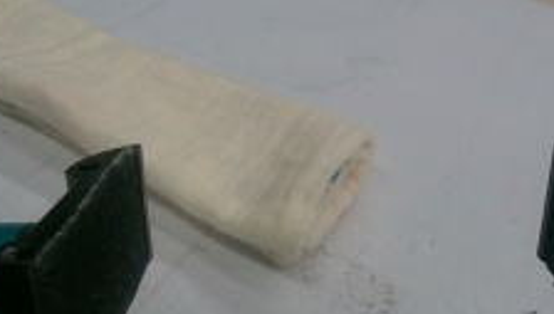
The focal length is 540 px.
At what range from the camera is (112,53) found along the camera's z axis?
0.853 ft

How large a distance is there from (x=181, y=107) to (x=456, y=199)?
12.5cm

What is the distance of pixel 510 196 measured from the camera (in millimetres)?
233

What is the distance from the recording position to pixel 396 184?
0.767ft

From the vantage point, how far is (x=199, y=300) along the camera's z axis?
0.609 feet

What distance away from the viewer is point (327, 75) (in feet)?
0.959

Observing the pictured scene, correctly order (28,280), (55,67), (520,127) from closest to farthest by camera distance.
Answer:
(28,280) < (55,67) < (520,127)

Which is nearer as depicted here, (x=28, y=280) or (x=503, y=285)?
(x=28, y=280)

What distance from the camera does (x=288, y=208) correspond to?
181mm

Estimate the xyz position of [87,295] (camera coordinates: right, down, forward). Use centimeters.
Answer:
(-2.8, 2.0, 8.0)

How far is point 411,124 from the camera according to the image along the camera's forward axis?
26.5 centimetres

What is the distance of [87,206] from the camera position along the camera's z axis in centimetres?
8.1

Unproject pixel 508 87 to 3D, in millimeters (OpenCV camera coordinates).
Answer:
(129, -38, 295)

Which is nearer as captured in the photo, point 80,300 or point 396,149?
point 80,300

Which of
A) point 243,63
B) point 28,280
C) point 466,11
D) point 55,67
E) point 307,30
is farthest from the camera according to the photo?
point 466,11

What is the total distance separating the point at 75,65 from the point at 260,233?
0.417 ft

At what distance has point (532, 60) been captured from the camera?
0.319 metres

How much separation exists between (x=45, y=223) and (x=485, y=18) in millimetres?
343

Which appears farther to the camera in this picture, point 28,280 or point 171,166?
point 171,166

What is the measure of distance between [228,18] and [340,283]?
0.195 meters

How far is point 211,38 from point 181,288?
6.58 inches

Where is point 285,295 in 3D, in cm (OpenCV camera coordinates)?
(0.3, 4.9, 18.9)

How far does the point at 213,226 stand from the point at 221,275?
18 mm
